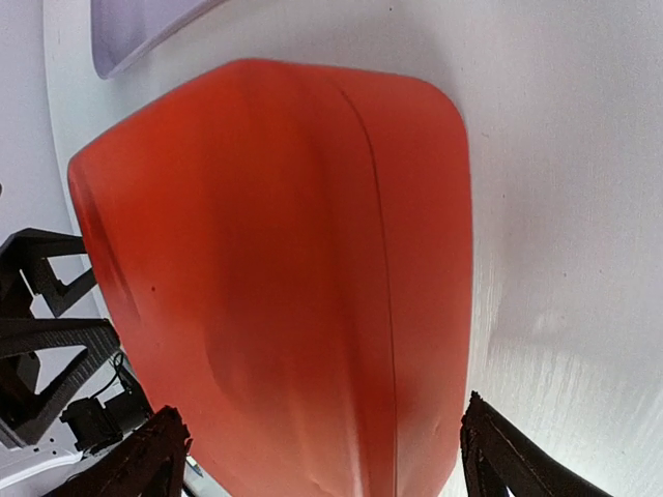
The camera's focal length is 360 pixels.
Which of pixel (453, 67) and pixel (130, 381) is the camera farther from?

Pixel (130, 381) is farther.

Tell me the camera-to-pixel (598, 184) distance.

I'd estimate 7.3 cm.

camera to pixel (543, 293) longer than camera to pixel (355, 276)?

yes

